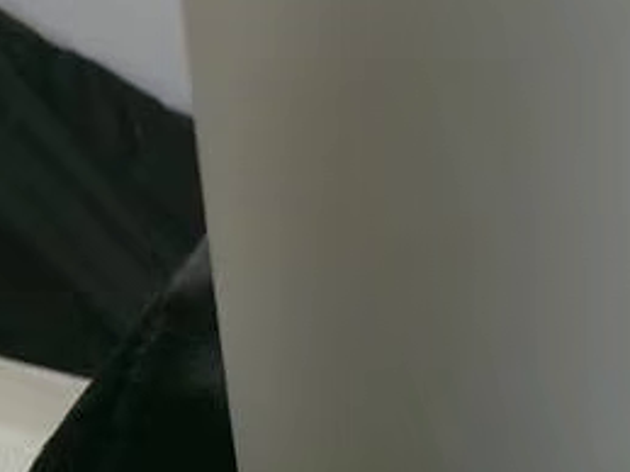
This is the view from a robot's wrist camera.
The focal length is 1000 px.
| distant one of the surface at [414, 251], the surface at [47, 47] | surface at [47, 47] |
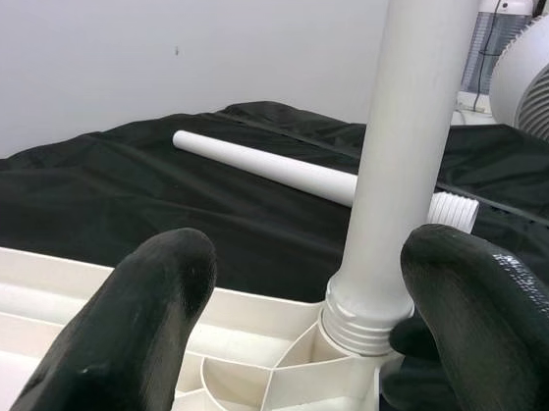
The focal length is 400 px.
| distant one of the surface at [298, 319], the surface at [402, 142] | surface at [298, 319] |
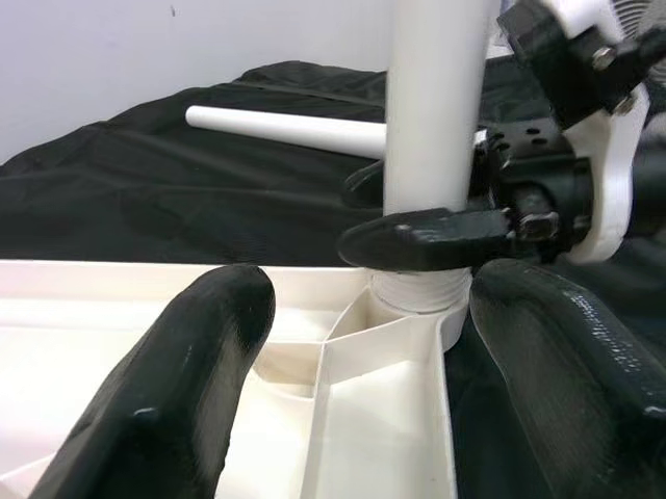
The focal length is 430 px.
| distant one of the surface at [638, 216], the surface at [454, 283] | surface at [454, 283] |
